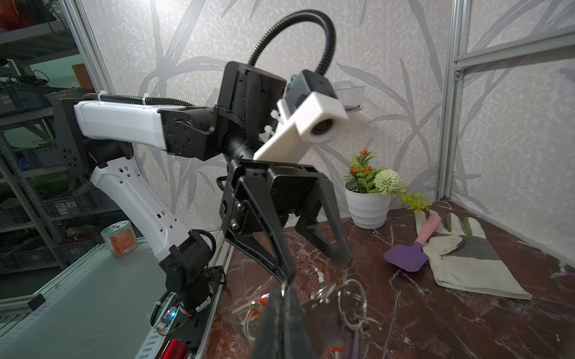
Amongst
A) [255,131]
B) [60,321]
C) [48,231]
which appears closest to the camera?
[255,131]

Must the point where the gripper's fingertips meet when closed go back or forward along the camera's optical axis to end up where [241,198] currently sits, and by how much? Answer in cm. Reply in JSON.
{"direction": "forward", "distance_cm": 7.6}

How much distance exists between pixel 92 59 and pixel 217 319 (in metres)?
0.73

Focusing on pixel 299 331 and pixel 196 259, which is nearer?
pixel 299 331

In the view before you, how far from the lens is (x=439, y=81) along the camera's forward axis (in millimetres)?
622

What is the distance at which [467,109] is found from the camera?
589mm

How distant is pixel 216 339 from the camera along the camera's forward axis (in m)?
0.38

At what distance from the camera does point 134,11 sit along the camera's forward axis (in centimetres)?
55.8

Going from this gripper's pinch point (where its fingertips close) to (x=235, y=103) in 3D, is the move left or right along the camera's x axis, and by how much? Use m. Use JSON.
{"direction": "left", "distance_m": 0.051}

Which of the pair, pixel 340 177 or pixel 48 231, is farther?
pixel 48 231

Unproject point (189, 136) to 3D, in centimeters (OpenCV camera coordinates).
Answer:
(-11.2, -5.2, 25.1)

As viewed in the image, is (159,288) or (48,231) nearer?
(159,288)

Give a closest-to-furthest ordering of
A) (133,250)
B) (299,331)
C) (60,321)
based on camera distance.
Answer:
(299,331) → (60,321) → (133,250)

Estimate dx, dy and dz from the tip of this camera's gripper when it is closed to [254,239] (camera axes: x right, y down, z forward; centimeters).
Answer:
(-2.2, -0.1, 8.6)

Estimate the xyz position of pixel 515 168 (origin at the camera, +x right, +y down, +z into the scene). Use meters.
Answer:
(0.577, -0.030, 0.496)

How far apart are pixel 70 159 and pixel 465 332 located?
0.68m

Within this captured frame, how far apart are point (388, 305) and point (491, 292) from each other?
0.18 metres

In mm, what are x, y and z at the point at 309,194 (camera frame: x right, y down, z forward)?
(32, 14, 220)

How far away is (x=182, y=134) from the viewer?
254 mm

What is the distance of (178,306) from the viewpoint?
44.9 cm

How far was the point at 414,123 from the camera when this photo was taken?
66.0cm

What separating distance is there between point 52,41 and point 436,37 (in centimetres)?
268.8

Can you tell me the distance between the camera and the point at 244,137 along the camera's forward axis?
0.26 m

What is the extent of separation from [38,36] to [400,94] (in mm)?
2545

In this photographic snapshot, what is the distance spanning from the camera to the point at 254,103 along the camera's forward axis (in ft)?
0.73

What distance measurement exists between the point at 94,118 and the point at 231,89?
226 millimetres

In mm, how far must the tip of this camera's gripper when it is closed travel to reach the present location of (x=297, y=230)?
142
